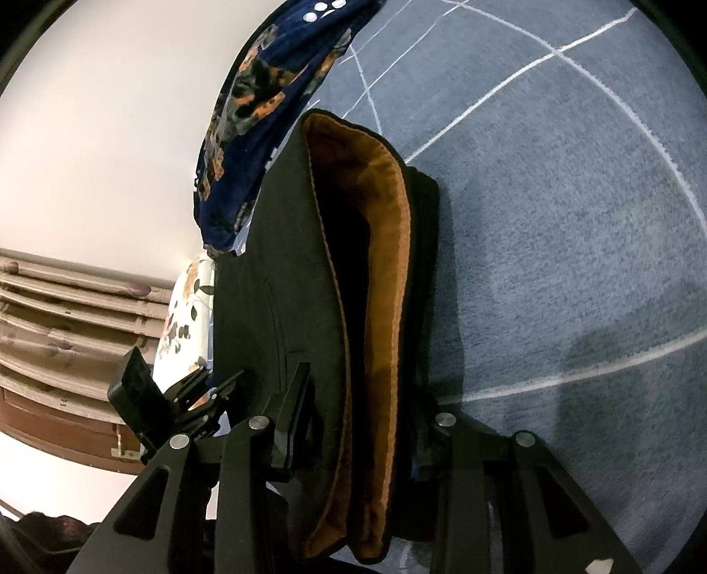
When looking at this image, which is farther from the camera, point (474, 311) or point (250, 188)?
point (250, 188)

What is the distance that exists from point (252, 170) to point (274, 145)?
0.065 m

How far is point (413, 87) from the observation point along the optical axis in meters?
0.140

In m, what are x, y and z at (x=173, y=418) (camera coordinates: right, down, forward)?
(-0.196, 0.129, 0.230)

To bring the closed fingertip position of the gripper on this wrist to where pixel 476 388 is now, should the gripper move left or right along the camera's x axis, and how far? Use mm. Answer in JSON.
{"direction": "right", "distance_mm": 44}

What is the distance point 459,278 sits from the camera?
0.102m

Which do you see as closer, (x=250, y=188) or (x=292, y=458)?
(x=292, y=458)

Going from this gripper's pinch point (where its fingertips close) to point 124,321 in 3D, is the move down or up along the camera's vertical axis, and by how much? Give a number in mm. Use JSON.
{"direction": "down", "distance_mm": 64}

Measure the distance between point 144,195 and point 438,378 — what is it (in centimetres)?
97.1

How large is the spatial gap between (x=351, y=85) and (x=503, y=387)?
30.2 cm

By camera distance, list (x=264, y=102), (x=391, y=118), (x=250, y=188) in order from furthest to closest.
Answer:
(x=250, y=188), (x=264, y=102), (x=391, y=118)

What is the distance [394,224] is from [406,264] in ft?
0.058

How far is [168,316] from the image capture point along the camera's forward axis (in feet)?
3.151

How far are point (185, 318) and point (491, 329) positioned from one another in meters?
0.993

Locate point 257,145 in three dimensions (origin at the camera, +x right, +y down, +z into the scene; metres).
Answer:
(-0.163, -0.267, 0.393)

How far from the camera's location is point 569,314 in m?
0.063

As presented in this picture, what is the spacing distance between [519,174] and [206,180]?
62.7 cm

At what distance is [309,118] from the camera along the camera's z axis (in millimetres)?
93

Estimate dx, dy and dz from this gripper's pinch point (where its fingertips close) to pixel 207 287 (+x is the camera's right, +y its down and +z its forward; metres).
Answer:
(-0.493, -0.079, 0.705)

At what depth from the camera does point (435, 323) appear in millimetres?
108

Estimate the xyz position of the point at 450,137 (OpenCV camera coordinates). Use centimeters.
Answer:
(4.9, -8.1, 11.1)

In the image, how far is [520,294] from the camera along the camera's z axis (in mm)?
79

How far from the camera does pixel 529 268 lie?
0.252 ft

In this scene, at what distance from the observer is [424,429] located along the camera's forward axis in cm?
7.2

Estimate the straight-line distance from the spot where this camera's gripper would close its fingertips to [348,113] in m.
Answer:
0.229

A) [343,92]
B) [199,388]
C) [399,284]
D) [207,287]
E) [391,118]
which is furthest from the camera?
[207,287]

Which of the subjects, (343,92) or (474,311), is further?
(343,92)
